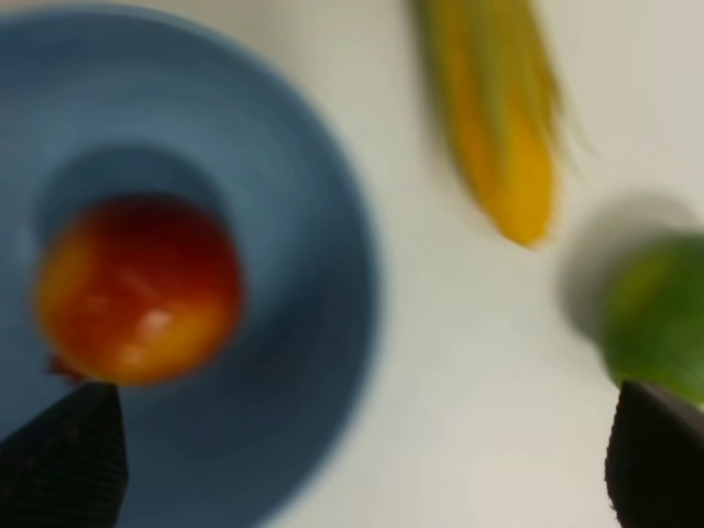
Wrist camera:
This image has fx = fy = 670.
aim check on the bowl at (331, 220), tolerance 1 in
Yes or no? yes
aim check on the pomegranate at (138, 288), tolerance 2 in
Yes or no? no
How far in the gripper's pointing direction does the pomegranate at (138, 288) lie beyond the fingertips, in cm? 11.9 cm
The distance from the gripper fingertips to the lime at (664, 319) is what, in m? 0.198 m
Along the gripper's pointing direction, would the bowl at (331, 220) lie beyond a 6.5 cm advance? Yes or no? yes
